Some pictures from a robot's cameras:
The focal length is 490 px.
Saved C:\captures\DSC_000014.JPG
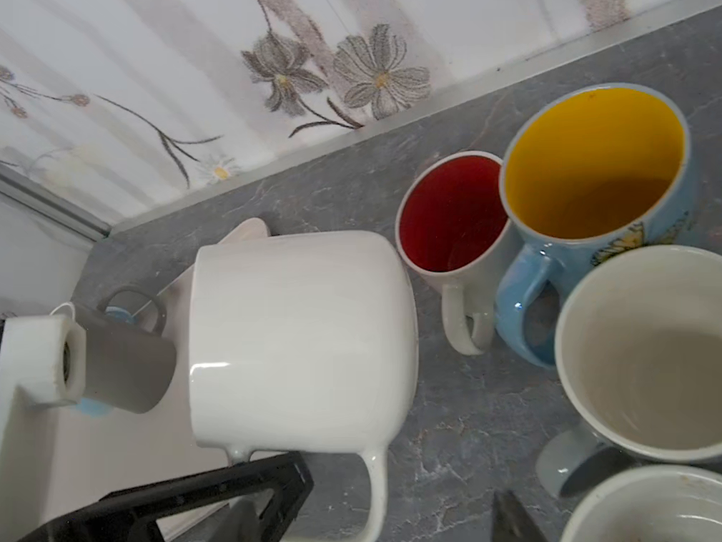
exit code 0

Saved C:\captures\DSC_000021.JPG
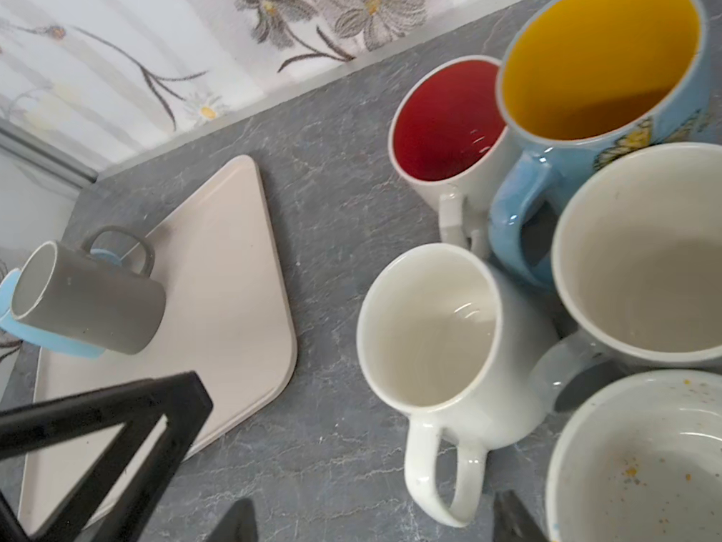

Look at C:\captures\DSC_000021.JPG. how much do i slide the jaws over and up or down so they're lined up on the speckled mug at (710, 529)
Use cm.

right 15.5, then down 11.7

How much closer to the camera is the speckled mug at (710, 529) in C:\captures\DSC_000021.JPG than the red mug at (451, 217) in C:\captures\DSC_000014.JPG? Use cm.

12.9

